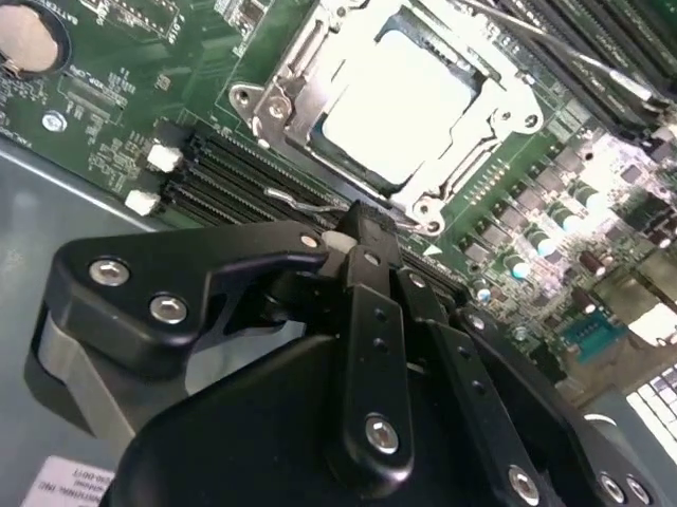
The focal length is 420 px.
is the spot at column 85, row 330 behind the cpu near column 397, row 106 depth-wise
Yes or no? No
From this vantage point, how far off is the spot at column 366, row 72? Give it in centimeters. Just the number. 14.4
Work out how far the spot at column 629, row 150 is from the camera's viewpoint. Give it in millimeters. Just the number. 171
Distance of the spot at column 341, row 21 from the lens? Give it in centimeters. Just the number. 13.7
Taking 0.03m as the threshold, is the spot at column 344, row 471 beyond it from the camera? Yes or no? Yes
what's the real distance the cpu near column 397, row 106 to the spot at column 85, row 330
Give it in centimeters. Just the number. 12.2
